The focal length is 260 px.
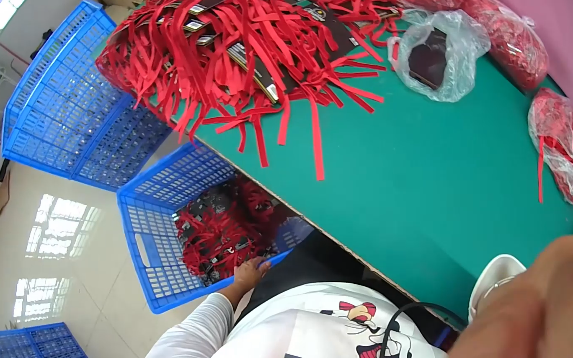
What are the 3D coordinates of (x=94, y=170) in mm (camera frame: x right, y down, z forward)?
(-1351, -100, 1425)

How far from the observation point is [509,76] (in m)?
0.398

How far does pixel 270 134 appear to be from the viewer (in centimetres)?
39.6

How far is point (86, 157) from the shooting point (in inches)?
48.33

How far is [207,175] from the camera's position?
1204 millimetres

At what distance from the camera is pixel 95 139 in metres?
1.220

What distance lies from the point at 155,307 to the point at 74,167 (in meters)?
1.134

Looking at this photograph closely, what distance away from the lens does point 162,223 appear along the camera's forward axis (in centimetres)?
120.0

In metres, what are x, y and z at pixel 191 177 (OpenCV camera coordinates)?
(-0.441, -0.016, 1.141)

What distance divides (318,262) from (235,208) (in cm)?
63.8

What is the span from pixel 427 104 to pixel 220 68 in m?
0.367

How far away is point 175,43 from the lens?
37.5cm

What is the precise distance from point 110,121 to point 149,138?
0.342 meters

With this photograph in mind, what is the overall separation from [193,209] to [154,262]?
36.8 cm

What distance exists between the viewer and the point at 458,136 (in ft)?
1.216

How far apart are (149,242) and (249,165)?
87.4 cm

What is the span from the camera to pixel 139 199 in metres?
1.061

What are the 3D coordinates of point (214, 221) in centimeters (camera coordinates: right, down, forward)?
(-33.9, 19.5, 116.4)
